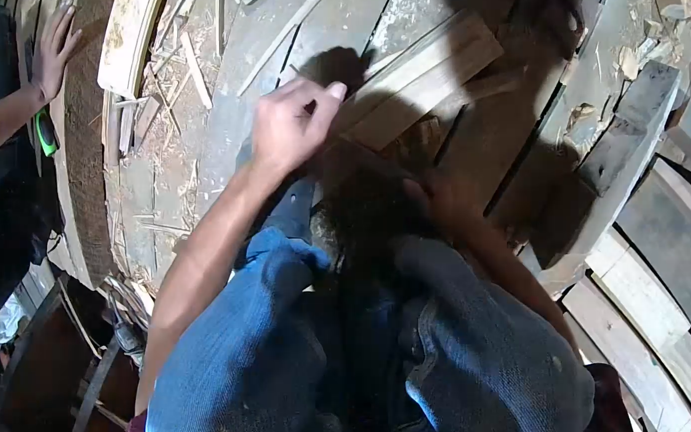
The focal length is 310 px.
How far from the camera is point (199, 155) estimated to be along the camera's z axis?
1.691 feet

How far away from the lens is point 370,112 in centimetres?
40.5

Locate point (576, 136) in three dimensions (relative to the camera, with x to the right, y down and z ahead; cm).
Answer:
(41.2, -13.8, 42.3)

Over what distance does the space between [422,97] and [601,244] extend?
1.806ft

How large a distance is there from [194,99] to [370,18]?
0.319 metres

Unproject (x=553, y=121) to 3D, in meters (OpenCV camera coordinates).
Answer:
(0.369, -0.165, 0.436)

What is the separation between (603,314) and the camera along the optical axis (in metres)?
0.525

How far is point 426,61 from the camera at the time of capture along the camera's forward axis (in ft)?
1.184

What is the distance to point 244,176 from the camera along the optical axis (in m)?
0.313

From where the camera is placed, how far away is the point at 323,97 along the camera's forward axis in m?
0.297

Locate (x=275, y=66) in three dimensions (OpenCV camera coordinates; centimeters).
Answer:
(-11.2, -22.5, 42.2)

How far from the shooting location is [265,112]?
0.293 meters

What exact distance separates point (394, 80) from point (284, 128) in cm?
17.7

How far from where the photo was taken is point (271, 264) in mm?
275

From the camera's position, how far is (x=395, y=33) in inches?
15.26
